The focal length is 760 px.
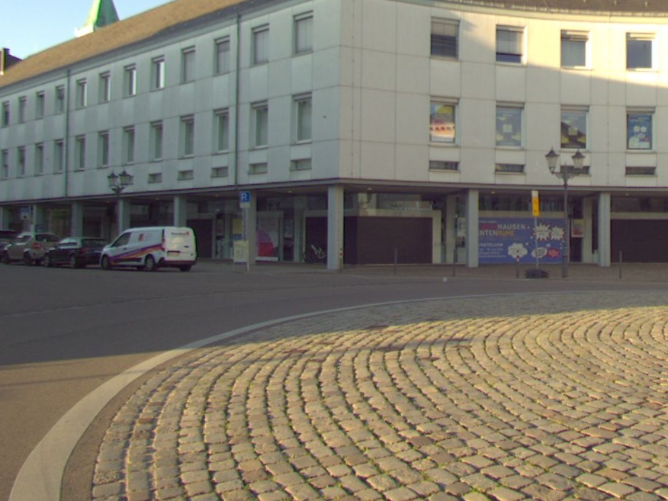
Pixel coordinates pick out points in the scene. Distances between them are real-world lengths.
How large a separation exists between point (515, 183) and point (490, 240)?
4.02 meters

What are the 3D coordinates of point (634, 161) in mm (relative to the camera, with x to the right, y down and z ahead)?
(13908, -3998, 33460)

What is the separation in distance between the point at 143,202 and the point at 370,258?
18.0 meters

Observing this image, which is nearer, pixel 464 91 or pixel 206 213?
pixel 464 91

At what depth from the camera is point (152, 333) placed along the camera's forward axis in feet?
37.5

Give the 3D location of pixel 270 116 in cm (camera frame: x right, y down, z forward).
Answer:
(-275, -588, 3495)

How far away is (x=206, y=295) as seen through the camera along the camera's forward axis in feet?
63.7

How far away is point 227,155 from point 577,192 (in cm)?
1682

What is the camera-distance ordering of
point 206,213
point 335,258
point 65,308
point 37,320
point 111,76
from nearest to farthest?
1. point 37,320
2. point 65,308
3. point 335,258
4. point 111,76
5. point 206,213

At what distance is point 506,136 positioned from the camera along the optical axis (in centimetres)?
3384

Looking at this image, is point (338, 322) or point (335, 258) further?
point (335, 258)

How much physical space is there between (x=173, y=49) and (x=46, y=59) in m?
31.6

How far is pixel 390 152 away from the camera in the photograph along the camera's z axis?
32173 mm

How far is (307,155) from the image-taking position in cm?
3294

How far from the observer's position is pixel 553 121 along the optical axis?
110ft

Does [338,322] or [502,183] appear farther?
[502,183]

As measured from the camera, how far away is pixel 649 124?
111 ft

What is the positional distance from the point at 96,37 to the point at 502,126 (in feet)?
133

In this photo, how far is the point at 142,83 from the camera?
4427 cm

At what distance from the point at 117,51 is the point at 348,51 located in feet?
78.2

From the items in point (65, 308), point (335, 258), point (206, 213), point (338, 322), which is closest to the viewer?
point (338, 322)

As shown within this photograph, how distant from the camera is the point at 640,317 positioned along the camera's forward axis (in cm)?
1088

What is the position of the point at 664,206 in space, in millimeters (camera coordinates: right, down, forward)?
(19502, -2472, 42417)
